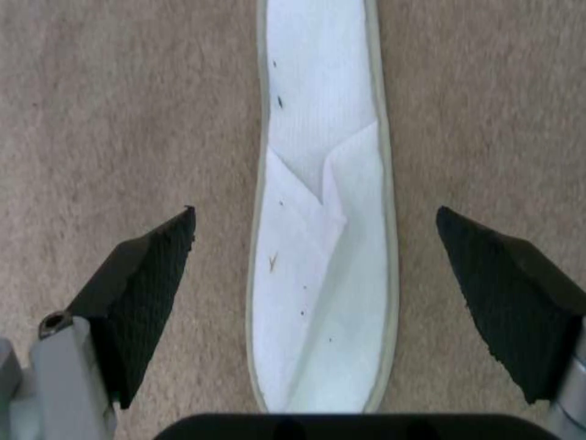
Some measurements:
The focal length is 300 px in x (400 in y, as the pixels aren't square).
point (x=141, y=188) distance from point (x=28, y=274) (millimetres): 170
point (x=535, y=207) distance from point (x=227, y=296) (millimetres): 202
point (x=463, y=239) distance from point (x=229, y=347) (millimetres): 179
